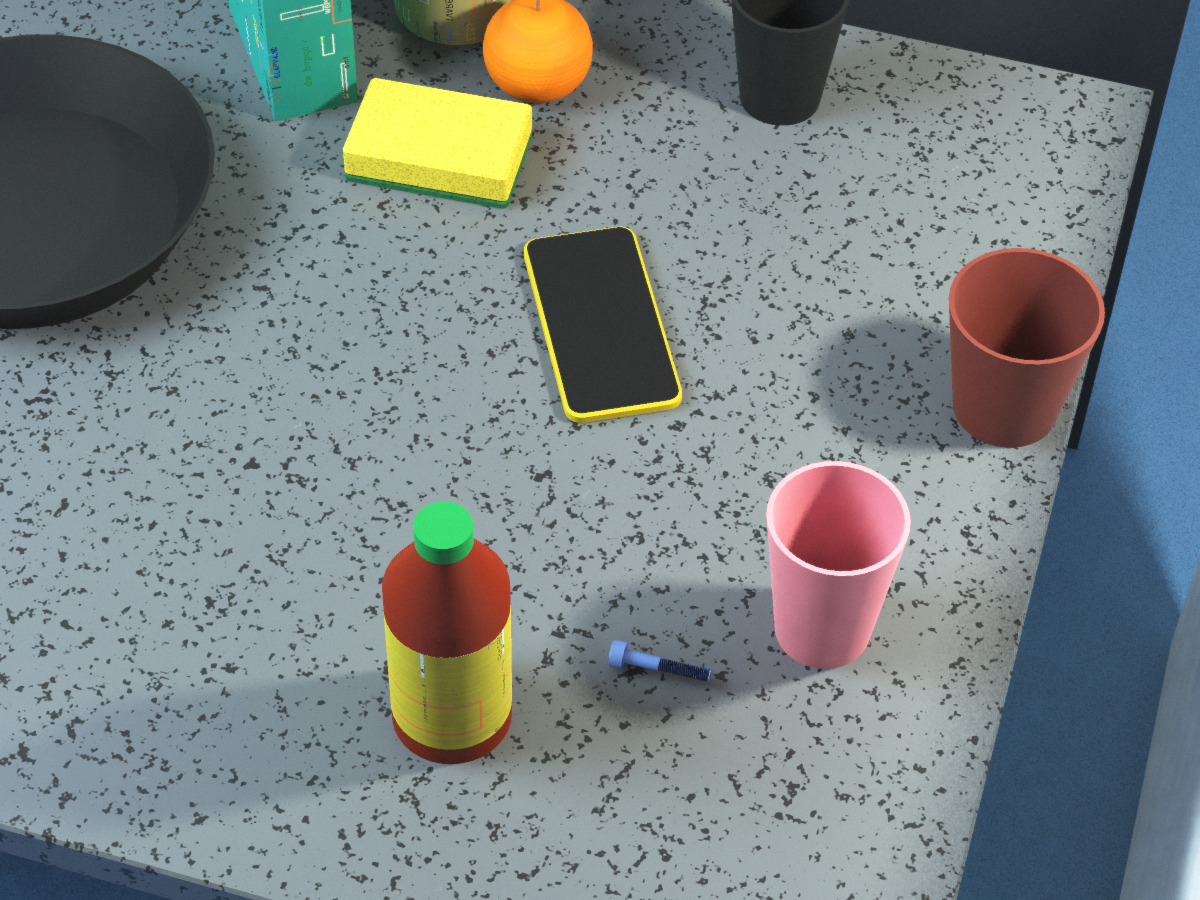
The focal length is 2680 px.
From the lens, the phone at (601, 325) is about 165 cm away.
The actual distance between the phone at (601, 325) and the sponge at (438, 143) is close to 17 cm.
Seen from the camera, the spot at (1188, 479) lies at a depth of 237 cm.
The camera's distance to the spot at (1072, 458) is greater than its distance to the sponge at (438, 143) by 67 cm.
Checking the spot at (783, 549) against the spot at (53, 174), the one with less depth is the spot at (783, 549).
The camera's distance to the cup at (833, 537) comes out to 150 cm.
From the viewpoint of this photo, the spot at (557, 378) is 162 cm away.
Measured point to point, the spot at (457, 652) and the cup at (833, 537) are 24 cm apart.
